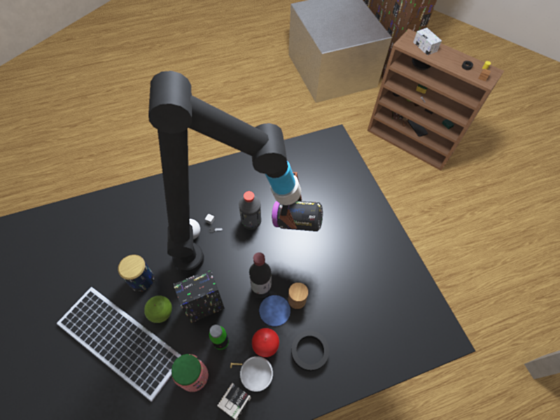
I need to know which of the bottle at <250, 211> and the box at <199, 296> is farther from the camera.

The bottle

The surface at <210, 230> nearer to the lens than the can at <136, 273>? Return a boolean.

False

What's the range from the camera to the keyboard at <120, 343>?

109 centimeters

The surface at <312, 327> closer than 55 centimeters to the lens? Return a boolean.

False

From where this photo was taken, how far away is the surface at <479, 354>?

200 centimeters

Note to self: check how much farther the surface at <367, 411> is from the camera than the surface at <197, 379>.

89 centimeters

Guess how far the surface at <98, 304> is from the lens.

115 centimeters

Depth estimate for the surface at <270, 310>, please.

116 centimeters

